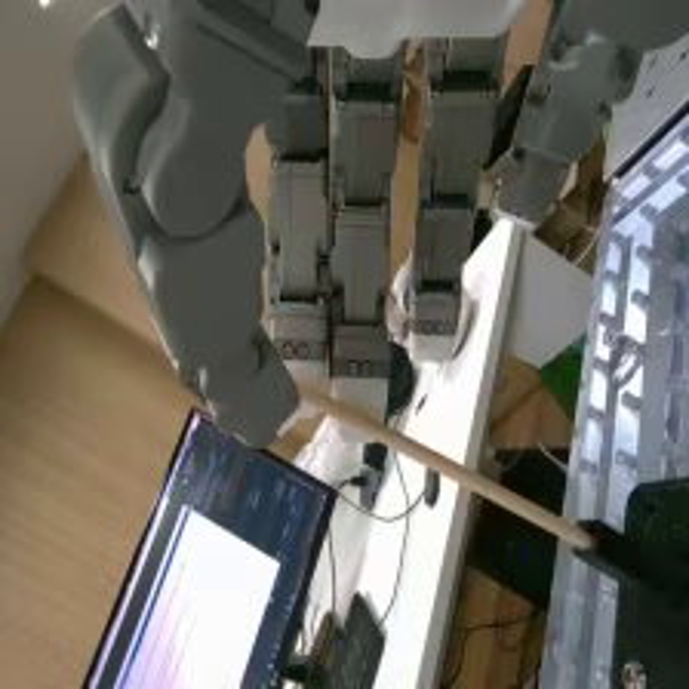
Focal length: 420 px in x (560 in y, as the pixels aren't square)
Q1. I'd like the distance from the camera to the thin wooden chopstick near (459, 475). Answer in metres.
A1. approx. 0.15 m

Q2. Work out how far the monitor near (216, 570) is from the camera's viewpoint. Answer in metres.
A2. approx. 0.80 m

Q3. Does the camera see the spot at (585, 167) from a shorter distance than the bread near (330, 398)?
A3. no bread in this image

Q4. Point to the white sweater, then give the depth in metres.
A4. no white sweater in view

